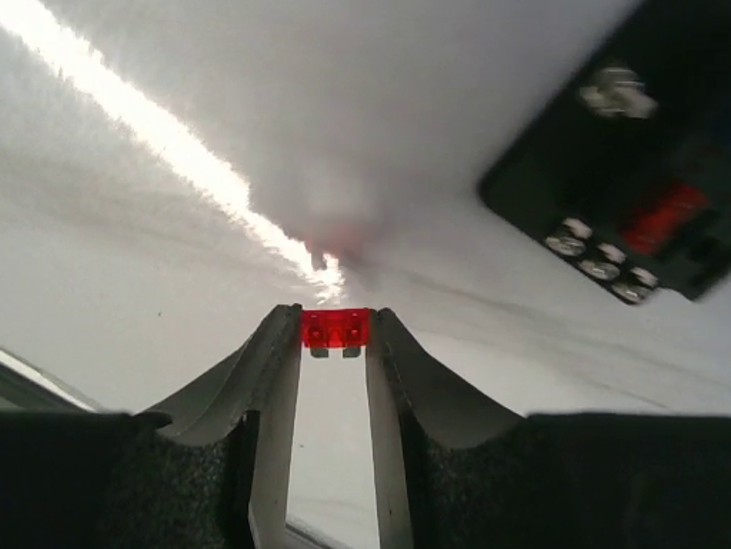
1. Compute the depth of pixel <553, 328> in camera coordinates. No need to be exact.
approximately 8 in
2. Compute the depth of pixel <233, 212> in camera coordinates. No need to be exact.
approximately 6 in
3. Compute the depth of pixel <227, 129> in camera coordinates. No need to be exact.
approximately 6 in
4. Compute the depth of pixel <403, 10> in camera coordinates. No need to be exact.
approximately 5 in
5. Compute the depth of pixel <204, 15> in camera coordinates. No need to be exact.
approximately 5 in
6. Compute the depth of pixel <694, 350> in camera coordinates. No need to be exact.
approximately 8 in
